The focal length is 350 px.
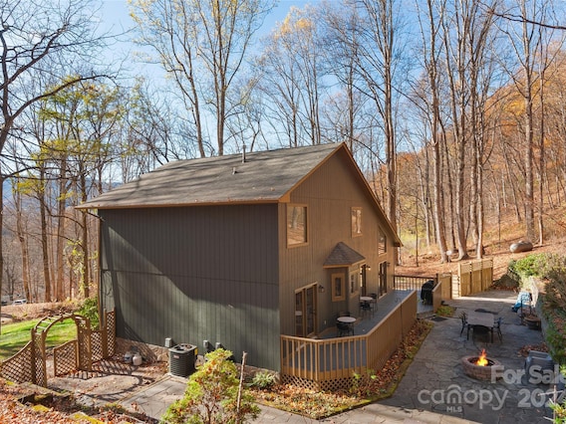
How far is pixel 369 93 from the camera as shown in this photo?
2305 centimetres

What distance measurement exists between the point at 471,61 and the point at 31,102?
22799mm

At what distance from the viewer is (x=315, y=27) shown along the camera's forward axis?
79.5 feet

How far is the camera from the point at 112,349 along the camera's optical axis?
11092mm

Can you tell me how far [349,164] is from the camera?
13234 millimetres

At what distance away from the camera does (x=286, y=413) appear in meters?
7.48

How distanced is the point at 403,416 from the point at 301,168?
21.5ft

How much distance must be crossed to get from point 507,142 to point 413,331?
24.6 meters

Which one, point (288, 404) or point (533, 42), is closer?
point (288, 404)

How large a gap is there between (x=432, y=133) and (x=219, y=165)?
15638 mm

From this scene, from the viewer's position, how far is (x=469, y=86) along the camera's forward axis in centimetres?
2247

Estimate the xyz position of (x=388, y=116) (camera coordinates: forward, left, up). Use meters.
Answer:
(22.04, -6.56, 5.95)

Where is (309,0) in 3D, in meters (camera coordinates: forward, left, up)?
(23.36, -1.74, 14.11)

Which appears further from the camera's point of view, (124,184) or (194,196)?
(124,184)

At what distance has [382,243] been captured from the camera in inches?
678

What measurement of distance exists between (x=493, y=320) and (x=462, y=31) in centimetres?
1799

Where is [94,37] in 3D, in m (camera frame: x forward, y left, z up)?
(9.07, 4.97, 4.59)

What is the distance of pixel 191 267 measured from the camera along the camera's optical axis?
9956mm

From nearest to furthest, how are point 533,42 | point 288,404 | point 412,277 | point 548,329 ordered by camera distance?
point 288,404 → point 548,329 → point 412,277 → point 533,42

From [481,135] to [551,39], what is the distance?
8.79 m

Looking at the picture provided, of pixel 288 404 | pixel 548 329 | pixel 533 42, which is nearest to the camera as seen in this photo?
pixel 288 404

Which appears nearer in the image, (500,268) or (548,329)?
(548,329)

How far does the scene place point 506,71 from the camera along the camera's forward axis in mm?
22815
